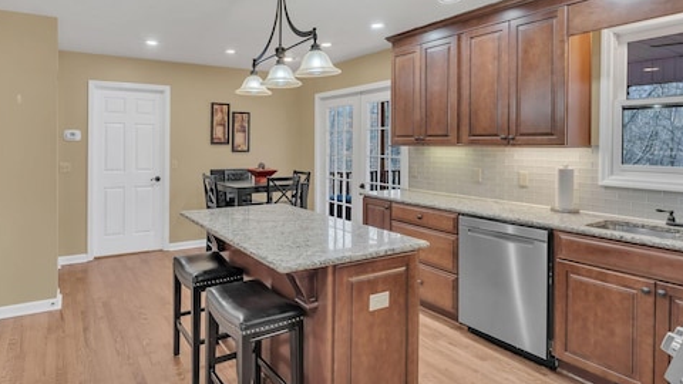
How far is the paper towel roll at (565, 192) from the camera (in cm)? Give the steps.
Edge pixels: (564, 166), (565, 213)
Real size ≈ 32.8 cm
Apparent size = sqrt((565 - 564)^2 + (213 - 166)^2) = 47 px
Focal length ≈ 430 px
Distance from the camera = focal length * real size / apparent size = 430 * 32.8 / 47 = 300.1 cm
